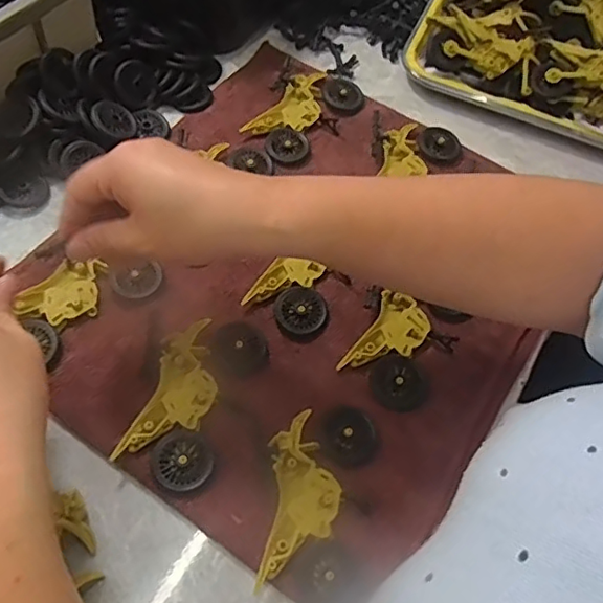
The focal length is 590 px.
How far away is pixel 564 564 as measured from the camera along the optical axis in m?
0.23

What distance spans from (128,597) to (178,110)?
0.39m

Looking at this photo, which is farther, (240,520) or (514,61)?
(514,61)

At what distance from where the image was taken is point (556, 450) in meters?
0.27

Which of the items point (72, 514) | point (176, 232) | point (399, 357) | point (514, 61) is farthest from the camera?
point (514, 61)

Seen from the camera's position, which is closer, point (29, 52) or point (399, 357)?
point (399, 357)

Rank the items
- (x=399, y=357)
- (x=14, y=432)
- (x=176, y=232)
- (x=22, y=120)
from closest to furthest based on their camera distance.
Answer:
(x=14, y=432)
(x=176, y=232)
(x=399, y=357)
(x=22, y=120)

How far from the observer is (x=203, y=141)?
511 mm

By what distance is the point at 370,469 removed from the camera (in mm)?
369

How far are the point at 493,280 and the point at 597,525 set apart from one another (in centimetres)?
13.2

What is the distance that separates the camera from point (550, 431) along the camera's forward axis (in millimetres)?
290

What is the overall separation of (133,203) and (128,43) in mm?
287

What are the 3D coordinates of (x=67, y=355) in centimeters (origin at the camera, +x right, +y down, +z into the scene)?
(-15.8, 3.6, 39.8)

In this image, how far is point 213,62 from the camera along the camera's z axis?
56.0 cm

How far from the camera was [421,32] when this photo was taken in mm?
589

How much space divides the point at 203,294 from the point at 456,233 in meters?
0.20

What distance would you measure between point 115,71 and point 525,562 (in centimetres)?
46.6

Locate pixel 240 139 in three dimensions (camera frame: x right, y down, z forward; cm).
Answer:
(-5.3, -14.0, 51.3)

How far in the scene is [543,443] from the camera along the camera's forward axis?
28.5 centimetres

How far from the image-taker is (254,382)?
39.5 cm

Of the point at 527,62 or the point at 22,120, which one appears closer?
the point at 22,120

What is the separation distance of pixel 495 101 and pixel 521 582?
450 millimetres

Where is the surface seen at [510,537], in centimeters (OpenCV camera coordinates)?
(9.0, 10.2, 25.6)
